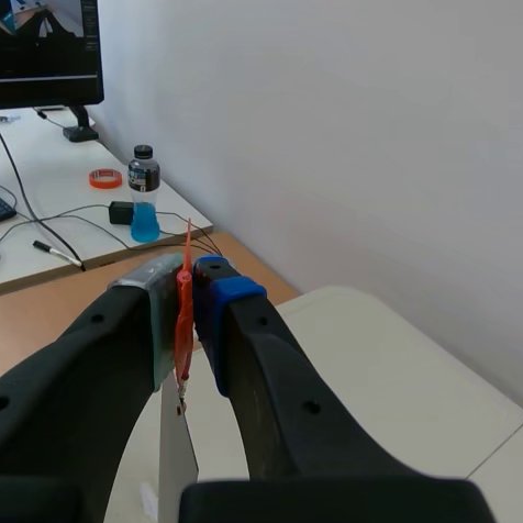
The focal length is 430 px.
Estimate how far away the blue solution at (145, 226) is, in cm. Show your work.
Real span ~ 9.1 cm
Edges: (145, 203), (145, 242)
Span in pixels = 242 - 203 = 39 px
Distance from the camera = focal length * real span / span in pixels = 430 * 9.1 / 39 = 100.3 cm
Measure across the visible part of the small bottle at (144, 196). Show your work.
Real span ~ 22.8 cm
Edges: (144, 145), (144, 242)
Span in pixels = 242 - 145 = 97 px
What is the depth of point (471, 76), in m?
0.529
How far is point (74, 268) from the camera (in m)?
0.924
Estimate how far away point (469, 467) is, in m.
0.406
